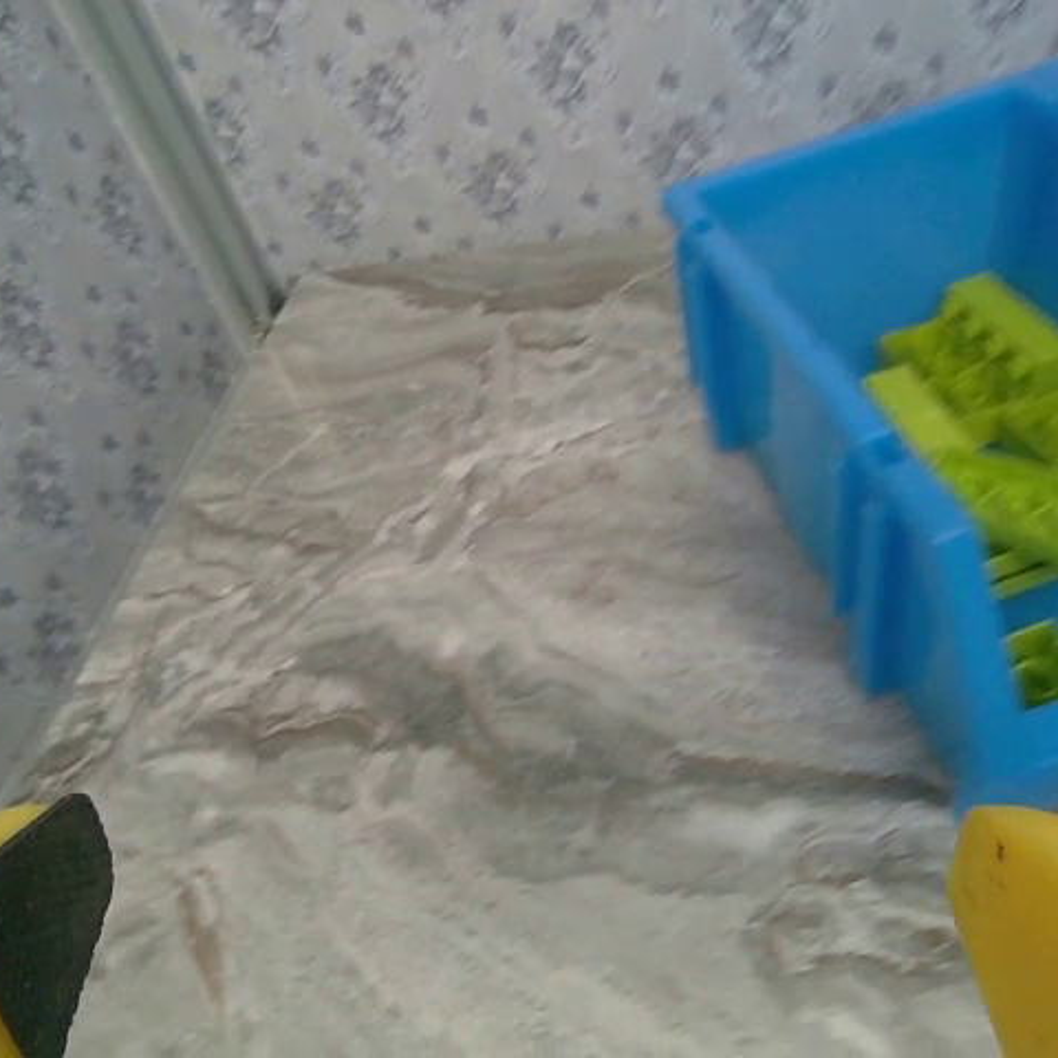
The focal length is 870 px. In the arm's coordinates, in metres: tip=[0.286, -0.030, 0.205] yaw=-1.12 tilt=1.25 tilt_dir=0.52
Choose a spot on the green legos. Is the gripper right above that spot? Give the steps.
Green legos: at (1026, 472)
Going straight down, the gripper lands: below the picture
Gap right in the picture ≈ 0.145 m
Gap up in the picture ≈ 0.181 m
Picture right, in the arm's axes = (cos(yaw), sin(yaw)) = (cos(-1.12), sin(-1.12)) = (0.436, -0.900)
Picture up, in the arm's axes = (-sin(yaw), cos(yaw)) = (0.900, 0.436)
Move = gap right * picture right + gap up * picture up = 0.145 * (0.436, -0.900) + 0.181 * (0.900, 0.436) = (0.226, -0.052) m
Target = tip + move = (0.286, -0.030) + (0.226, -0.052) = (0.512, -0.082) m
Distance to move = sqrt(0.226^2 + (-0.052)^2) = 0.232 m
Lined up (within 0.02 m)? 0.232 >= 0.02, so no
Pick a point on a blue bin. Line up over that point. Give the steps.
Blue bin: at (783, 375)
Going straight down, the gripper lands: below the picture
Gap right in the picture ≈ 0.068 m
Gap up in the picture ≈ 0.191 m
Picture right, in the arm's axes = (cos(yaw), sin(yaw)) = (cos(-1.12), sin(-1.12)) = (0.436, -0.900)
Picture up, in the arm's axes = (-sin(yaw), cos(yaw)) = (0.900, 0.436)
Move = gap right * picture right + gap up * picture up = 0.068 * (0.436, -0.900) + 0.191 * (0.900, 0.436) = (0.202, 0.022) m
Target = tip + move = (0.286, -0.030) + (0.202, 0.022) = (0.488, -0.008) m
Distance to move = sqrt(0.202^2 + 0.022^2) = 0.203 m
Already lined up (within 0.02 m)? 0.203 >= 0.02, so no
